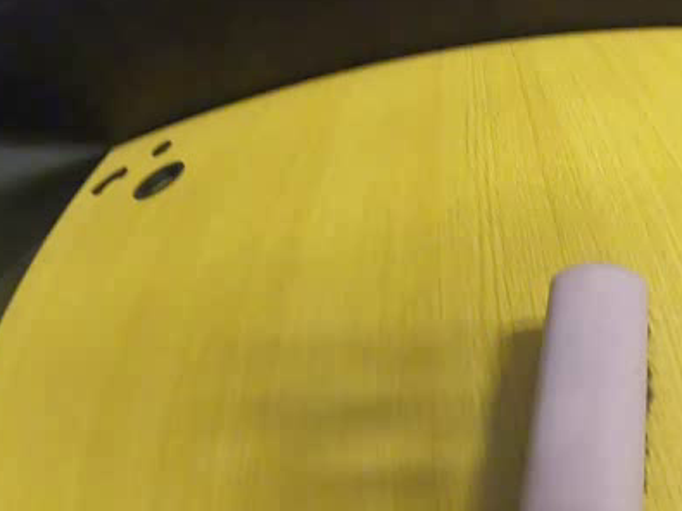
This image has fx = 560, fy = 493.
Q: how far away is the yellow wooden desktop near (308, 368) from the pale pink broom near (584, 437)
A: 15.3 centimeters
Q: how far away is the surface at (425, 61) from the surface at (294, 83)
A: 12.5 centimeters
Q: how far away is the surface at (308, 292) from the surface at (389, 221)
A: 6.5 centimeters
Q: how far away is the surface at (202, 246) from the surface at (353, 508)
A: 22.6 centimeters
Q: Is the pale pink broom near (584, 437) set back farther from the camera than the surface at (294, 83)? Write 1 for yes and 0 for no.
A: 0
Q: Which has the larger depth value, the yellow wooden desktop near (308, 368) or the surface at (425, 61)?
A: The surface at (425, 61)
